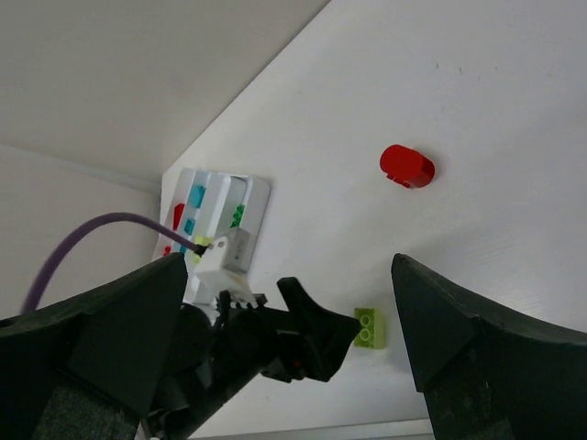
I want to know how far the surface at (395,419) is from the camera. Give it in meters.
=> About 0.397m
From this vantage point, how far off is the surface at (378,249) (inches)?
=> About 18.3in
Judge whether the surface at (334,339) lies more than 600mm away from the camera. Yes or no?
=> No
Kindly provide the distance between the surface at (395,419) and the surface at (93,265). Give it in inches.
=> About 31.6in
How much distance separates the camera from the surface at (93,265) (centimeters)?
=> About 89.1cm
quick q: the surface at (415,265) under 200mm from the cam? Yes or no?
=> Yes
